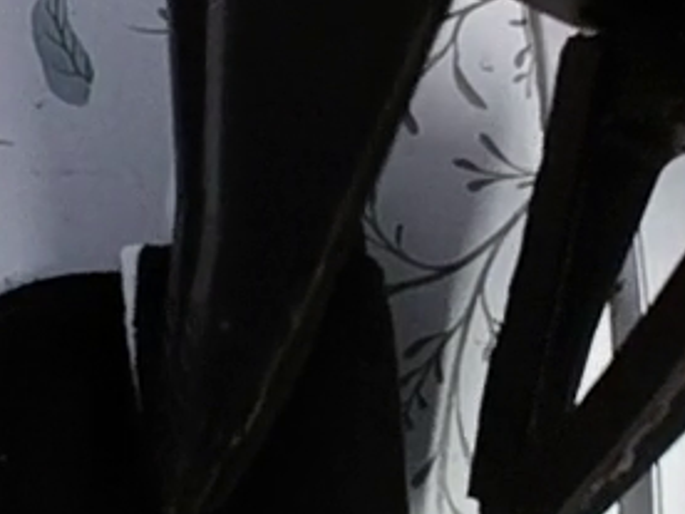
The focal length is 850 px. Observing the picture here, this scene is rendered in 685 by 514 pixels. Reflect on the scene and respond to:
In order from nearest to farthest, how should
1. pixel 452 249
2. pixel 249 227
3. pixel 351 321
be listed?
pixel 249 227 < pixel 351 321 < pixel 452 249

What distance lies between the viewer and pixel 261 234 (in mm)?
68

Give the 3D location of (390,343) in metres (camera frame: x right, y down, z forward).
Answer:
(0.007, 0.012, 0.118)

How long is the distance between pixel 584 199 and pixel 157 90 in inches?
2.84

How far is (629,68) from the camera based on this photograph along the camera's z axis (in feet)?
0.359

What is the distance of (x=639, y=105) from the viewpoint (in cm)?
10.5

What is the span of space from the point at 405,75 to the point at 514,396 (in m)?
0.061

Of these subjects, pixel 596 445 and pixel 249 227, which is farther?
pixel 596 445

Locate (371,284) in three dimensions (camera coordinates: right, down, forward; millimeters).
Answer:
(4, 4, 119)

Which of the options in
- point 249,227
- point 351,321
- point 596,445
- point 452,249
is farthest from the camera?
point 452,249

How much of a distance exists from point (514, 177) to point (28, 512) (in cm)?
10.5

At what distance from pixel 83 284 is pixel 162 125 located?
0.033 meters

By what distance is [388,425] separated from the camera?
11.4cm

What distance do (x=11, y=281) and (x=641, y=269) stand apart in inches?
4.56

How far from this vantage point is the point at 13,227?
0.120 metres

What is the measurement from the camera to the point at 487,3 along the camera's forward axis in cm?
17.8

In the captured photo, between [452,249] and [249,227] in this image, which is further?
[452,249]

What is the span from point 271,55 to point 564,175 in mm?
68

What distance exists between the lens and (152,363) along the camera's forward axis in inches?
4.21

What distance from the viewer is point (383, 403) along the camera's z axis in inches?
4.50

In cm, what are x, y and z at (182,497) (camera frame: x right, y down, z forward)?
(-1.6, 2.5, 8.3)

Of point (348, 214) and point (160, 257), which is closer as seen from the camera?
point (348, 214)

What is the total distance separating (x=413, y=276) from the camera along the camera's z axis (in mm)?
141
